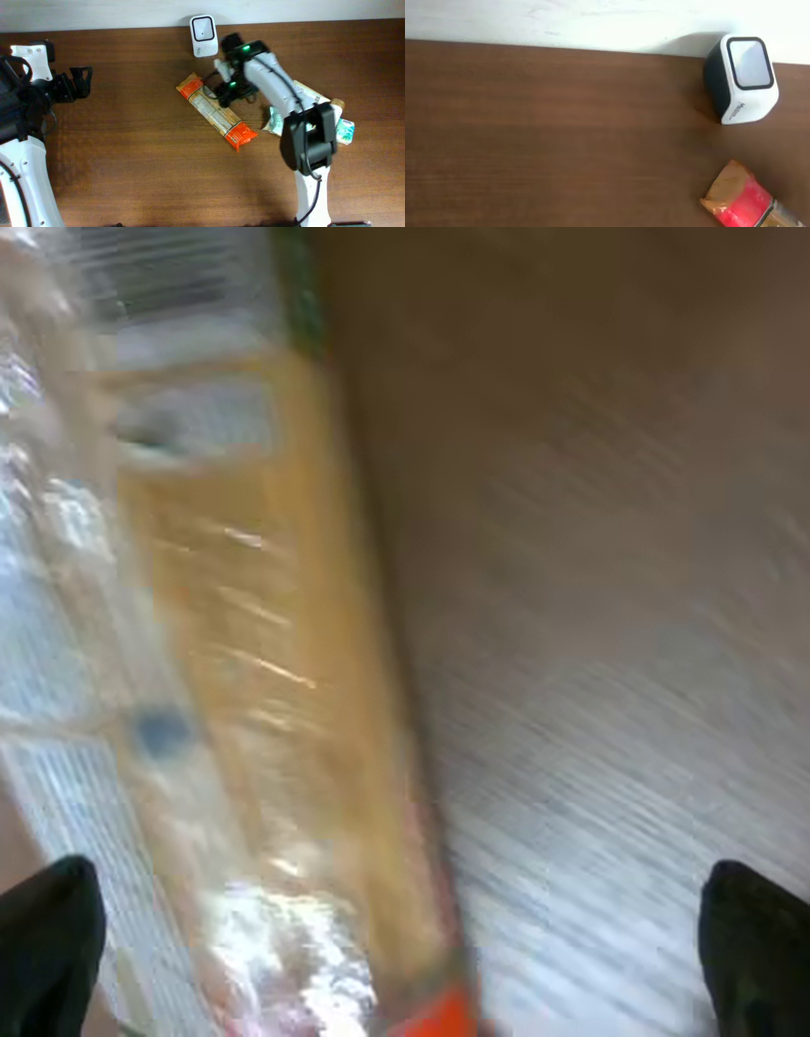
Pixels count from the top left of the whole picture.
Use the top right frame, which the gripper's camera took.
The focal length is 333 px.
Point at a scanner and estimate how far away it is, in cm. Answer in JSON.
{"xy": [743, 77], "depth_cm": 50.1}
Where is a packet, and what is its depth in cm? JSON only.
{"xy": [739, 206], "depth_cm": 42.9}
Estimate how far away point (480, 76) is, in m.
0.49
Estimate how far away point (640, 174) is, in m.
0.46
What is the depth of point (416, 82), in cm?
46.3
